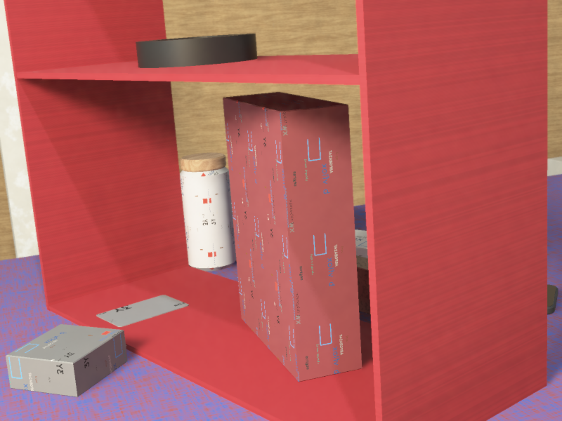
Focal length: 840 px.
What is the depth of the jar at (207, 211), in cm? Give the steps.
Actual size: about 14.7 cm
Opposite edges: (202, 153), (213, 270)
Size in pixels = sqrt((213 - 202)^2 + (270 - 153)^2) = 118 px
Depth = focal length * actual size / size in pixels = 840 * 14.7 / 118 = 104.6 cm
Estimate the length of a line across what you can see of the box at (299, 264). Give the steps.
Actual size: about 26.0 cm
Opposite edges: (284, 92), (309, 379)
Size in pixels = sqrt((309 - 284)^2 + (379 - 92)^2) = 288 px
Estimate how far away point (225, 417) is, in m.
0.658
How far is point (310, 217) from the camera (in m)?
0.672
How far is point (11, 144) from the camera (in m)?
2.144
